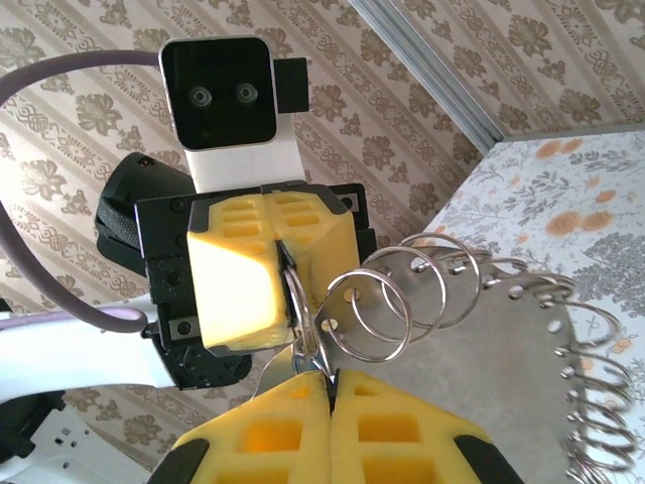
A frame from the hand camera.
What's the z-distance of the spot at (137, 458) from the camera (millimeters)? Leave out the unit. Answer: 762
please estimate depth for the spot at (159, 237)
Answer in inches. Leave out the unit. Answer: 6.3
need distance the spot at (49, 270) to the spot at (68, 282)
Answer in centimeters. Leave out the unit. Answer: 3.4
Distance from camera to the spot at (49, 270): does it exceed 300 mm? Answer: Yep
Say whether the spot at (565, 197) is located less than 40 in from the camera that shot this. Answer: Yep
